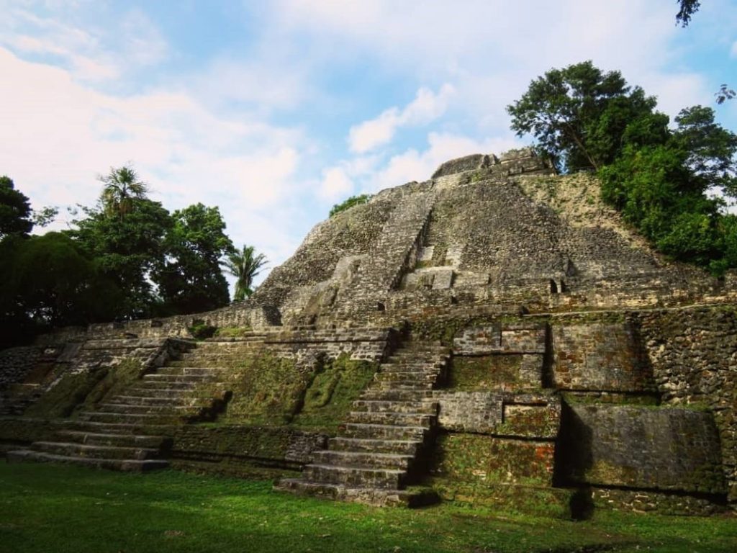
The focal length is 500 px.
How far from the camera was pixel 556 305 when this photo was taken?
9.78m

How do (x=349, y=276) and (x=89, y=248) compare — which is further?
(x=89, y=248)

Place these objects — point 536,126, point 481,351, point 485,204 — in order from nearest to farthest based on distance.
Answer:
1. point 481,351
2. point 485,204
3. point 536,126

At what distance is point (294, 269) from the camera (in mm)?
20469

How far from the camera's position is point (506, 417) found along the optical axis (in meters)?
6.07

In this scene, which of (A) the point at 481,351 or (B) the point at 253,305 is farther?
(B) the point at 253,305

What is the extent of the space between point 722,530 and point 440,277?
36.4 feet

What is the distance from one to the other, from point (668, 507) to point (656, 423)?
891 millimetres

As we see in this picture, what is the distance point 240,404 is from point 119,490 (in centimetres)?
265

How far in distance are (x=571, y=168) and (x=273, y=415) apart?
2127 centimetres

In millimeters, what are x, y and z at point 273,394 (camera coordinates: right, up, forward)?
(-1562, -1939, 8227)

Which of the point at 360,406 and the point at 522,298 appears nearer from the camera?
the point at 360,406

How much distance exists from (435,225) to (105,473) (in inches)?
601

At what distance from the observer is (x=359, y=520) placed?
4.61 metres

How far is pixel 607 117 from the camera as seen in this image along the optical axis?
2003 cm

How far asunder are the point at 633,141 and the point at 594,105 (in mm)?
4660

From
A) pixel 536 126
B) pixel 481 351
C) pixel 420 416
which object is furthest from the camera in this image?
pixel 536 126

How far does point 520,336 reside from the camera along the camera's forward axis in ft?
25.2

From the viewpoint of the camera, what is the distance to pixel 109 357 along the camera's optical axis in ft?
36.1

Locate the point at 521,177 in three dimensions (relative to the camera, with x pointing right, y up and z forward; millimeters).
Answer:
(6776, 4384, 22250)

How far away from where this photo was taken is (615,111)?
789 inches

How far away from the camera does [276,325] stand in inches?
610

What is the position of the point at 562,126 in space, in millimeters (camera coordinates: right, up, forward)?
(9058, 7007, 23453)
